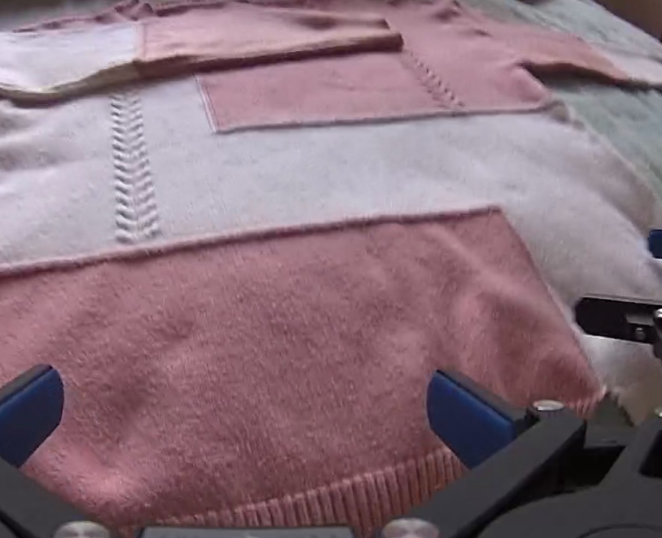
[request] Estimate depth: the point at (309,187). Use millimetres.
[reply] I'd say 298 millimetres.
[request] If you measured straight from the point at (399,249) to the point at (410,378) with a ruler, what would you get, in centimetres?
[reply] About 7.2 centimetres, straight-line.
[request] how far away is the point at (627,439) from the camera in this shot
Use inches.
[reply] It's roughly 3.5 inches from the lens.
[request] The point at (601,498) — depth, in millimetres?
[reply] Its depth is about 67 millimetres.
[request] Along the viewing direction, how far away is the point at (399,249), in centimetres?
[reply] Somewhere near 27.2 centimetres.
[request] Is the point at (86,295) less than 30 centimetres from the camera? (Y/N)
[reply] Y
